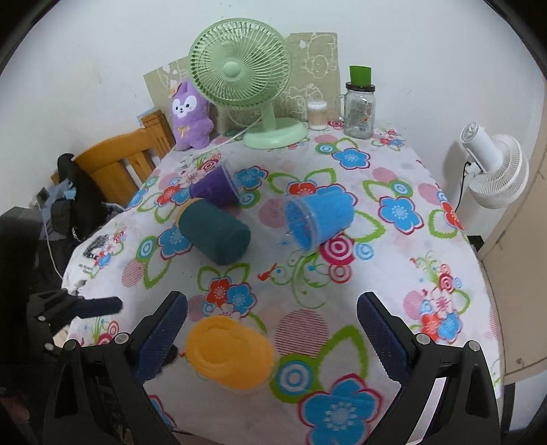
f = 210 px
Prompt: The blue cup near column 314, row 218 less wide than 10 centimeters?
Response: yep

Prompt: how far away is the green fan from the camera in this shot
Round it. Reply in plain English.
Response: In camera coordinates, the green fan has a depth of 28 centimeters.

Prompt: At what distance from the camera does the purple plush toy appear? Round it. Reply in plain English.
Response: The camera is separated from the purple plush toy by 51 centimeters.

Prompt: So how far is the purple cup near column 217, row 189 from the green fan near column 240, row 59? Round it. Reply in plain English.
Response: A straight line from the purple cup near column 217, row 189 to the green fan near column 240, row 59 would be 25 centimeters long.

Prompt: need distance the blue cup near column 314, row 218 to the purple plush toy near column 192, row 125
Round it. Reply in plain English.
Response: A straight line from the blue cup near column 314, row 218 to the purple plush toy near column 192, row 125 would be 49 centimeters long.

